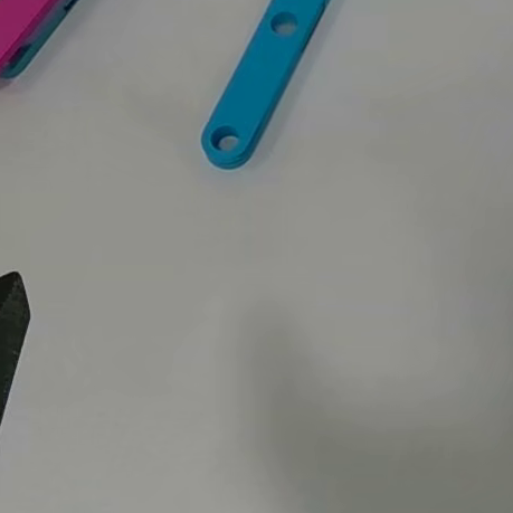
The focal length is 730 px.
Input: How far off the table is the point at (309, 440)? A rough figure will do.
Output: It's 0 centimetres up.
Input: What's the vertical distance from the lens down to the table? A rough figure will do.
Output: It's 23 centimetres up.
